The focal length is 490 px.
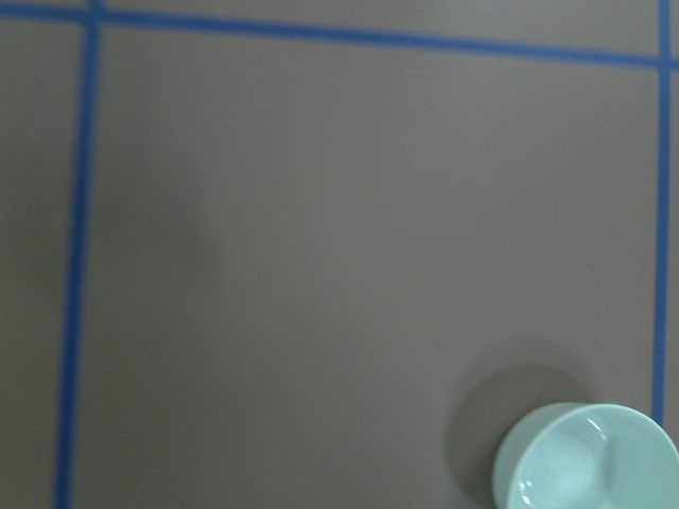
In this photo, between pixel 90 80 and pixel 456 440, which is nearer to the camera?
pixel 90 80

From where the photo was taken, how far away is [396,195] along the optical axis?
34.5 centimetres

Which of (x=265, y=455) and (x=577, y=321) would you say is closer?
(x=265, y=455)

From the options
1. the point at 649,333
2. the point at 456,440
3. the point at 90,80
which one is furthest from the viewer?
the point at 649,333

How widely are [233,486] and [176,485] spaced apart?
3.7cm

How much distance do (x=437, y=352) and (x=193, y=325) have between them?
167mm

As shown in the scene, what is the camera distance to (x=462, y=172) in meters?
0.352

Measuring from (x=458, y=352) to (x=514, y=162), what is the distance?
14.2 centimetres

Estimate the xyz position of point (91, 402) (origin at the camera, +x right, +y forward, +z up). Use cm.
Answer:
(-15.7, 31.2, -9.2)

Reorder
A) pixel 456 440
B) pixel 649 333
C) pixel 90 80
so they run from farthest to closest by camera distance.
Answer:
pixel 649 333 → pixel 456 440 → pixel 90 80

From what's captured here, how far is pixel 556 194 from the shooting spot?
361mm

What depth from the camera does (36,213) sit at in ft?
1.019

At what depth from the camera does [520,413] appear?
1.156 feet

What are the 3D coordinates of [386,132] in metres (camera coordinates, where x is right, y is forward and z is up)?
(0.033, 0.344, 0.088)

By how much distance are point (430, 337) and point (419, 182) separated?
4.28 inches

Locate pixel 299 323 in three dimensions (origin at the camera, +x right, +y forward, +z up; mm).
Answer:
(-27, 332, -45)

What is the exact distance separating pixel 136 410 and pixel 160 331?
53 mm

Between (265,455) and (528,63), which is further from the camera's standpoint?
(528,63)

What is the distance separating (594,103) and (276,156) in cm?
23.9

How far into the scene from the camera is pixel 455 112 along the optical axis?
1.153ft

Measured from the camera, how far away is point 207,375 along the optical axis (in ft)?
1.060

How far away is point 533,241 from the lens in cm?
35.8

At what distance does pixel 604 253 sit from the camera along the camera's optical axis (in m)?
0.365
